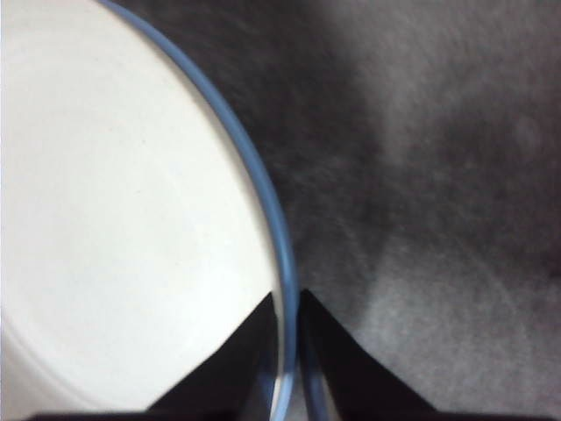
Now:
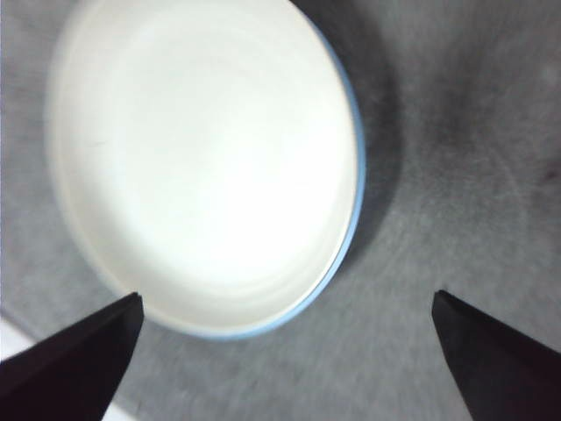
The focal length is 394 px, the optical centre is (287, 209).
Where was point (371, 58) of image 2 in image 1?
[281, 124]
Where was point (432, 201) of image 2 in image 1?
[393, 311]
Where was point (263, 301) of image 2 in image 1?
out of view
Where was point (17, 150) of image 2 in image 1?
out of view
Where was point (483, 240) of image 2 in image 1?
[471, 367]
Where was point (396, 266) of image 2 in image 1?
hidden
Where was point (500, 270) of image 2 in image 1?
[503, 409]
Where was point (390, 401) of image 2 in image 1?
out of view
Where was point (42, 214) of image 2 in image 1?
out of view
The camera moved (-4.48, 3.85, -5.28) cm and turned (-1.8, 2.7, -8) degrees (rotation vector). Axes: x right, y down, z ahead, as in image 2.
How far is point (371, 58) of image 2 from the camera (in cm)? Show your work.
Same point in image 1: (281, 124)
Lens distortion: small
Corrected for the turn = (281, 124) rotated by (1.8, -2.7, 8) degrees = (275, 110)
Shift in x = 275 - 371 = -96 px
Pixels from centre = 275 - 287 = -12 px
Depth = (focal length · move right - pixels from centre · move ahead) / shift = (394 · (-4.48) - (-12) · (-5.28)) / (-96) = (-1765.12 - 63.36) / (-96) = -1828.48 / (-96) = 19.0 cm
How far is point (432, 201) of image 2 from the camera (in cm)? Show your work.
Same point in image 1: (393, 311)
Lens distortion: small
Corrected for the turn = (393, 311) rotated by (1.8, -2.7, 8) degrees = (359, 309)
Shift in y = 309 - 201 = 108 px
Pixels from centre = 309 - 209 = 100 px
Depth = (focal length · move down - pixels from centre · move ahead) / shift = (394 · 3.85 - 100 · (-5.28)) / 108 = (1516.9 - (-528)) / 108 = 2044.9 / 108 = 18.9 cm
